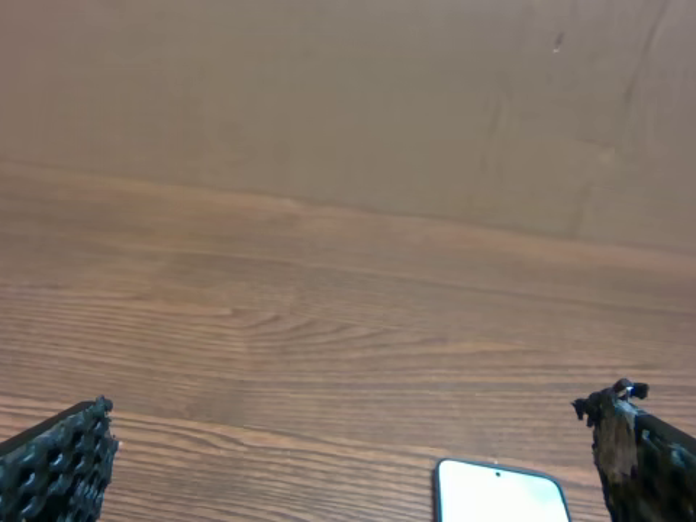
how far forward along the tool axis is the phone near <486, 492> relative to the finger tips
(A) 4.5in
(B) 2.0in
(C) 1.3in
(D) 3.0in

(A) 4.5in

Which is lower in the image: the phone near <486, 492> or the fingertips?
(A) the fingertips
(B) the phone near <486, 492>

(B) the phone near <486, 492>

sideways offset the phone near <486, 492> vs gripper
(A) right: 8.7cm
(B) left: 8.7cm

(A) right: 8.7cm

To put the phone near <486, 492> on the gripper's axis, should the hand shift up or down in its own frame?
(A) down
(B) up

(A) down

